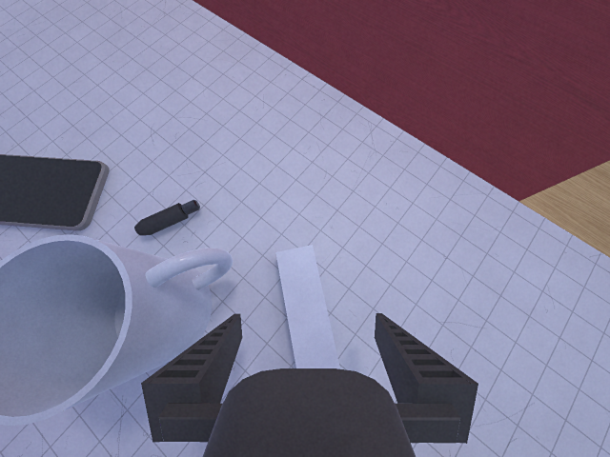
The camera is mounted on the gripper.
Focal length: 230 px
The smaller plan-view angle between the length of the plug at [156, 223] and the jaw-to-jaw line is 27 degrees.
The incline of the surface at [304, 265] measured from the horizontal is 0 degrees.
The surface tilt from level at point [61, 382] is 90 degrees.
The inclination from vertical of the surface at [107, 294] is 0 degrees.
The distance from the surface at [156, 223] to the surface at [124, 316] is 11.3cm.
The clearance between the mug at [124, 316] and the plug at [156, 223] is 2.5cm.
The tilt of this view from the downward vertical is 16 degrees.
